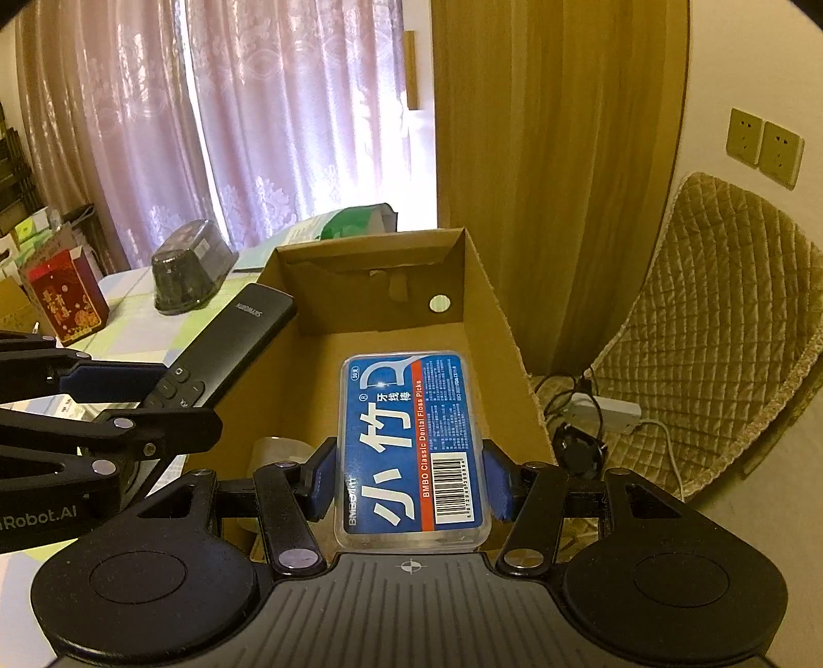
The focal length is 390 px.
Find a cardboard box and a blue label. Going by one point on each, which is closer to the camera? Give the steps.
Cardboard box: pixel (364, 293), depth ≈ 43.5 cm
Blue label: pixel (410, 476), depth ≈ 11.9 cm
Depths: 11.9 < 43.5
Closer: blue label
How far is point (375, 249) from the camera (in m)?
0.397
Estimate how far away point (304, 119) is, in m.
1.211
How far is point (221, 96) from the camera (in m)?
1.088
